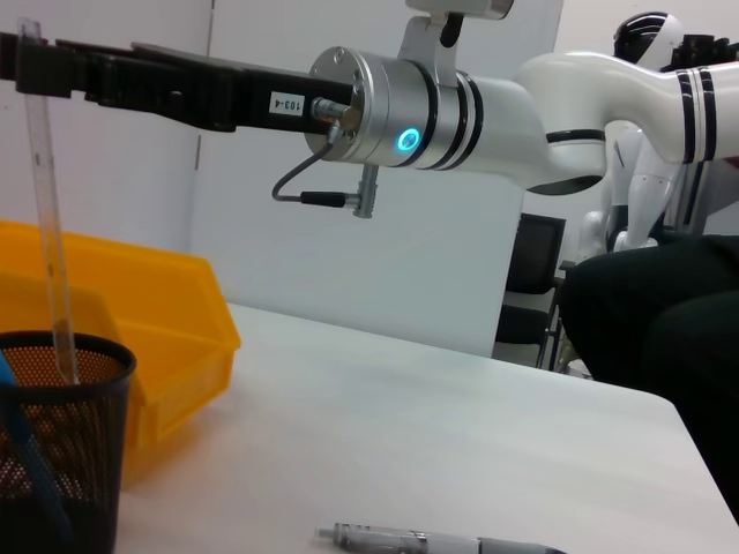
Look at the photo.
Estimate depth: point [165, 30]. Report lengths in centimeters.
approx. 77 cm

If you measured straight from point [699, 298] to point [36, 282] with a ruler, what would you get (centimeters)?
approx. 96 cm

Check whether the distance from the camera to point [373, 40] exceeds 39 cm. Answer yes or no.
yes

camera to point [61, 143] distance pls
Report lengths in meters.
approx. 0.63 m

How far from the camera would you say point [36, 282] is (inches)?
approx. 16 in

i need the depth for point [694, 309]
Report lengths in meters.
approx. 1.04 m

